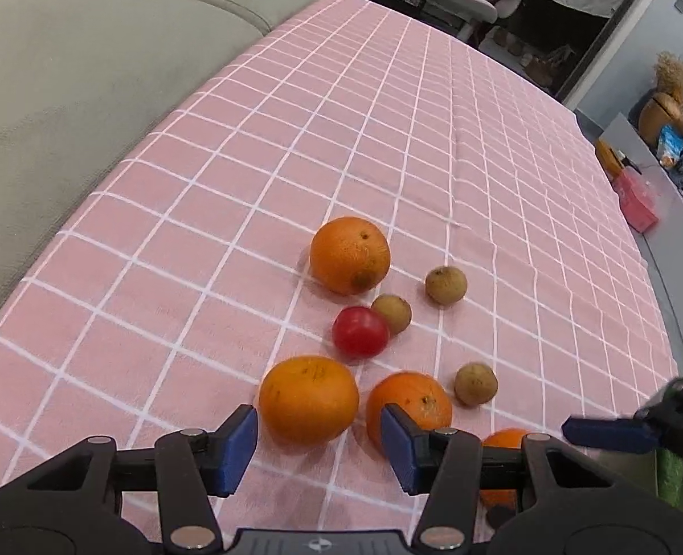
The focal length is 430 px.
Given point (678, 360) and point (594, 313), return the one closer to the camera.
a. point (678, 360)
b. point (594, 313)
-> b
Camera-to-point (546, 309) range?
a. 13 inches
b. 26 inches
c. 105 inches
d. 52 inches
-> a
Report the depth value at point (461, 232).
a. 29 inches
b. 13 inches
c. 60 inches
-> b
For this image, determine the depth of point (90, 249).
a. 8 inches
b. 14 inches
-> a
Tell me the distance from the viewpoint to point (9, 194).
a. 5 inches
b. 8 inches
-> b
Tell me how far it is between point (546, 309) and point (636, 347).
a. 19 inches
b. 3 inches
c. 6 inches
d. 10 inches
-> c
